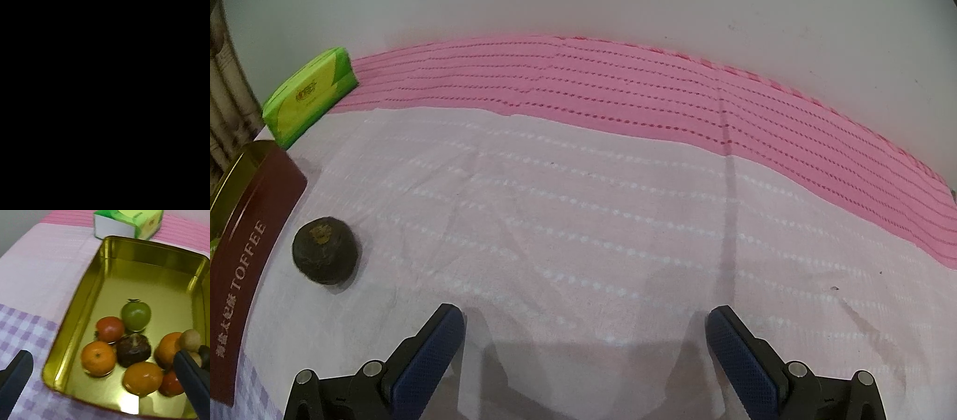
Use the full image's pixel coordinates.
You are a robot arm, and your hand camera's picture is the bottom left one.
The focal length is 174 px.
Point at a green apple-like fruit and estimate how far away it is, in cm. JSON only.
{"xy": [136, 315], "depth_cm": 19.8}
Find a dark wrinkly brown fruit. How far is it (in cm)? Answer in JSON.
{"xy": [134, 350], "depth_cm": 17.1}
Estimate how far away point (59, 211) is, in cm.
44.5
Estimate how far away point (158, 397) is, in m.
0.17
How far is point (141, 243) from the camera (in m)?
0.26
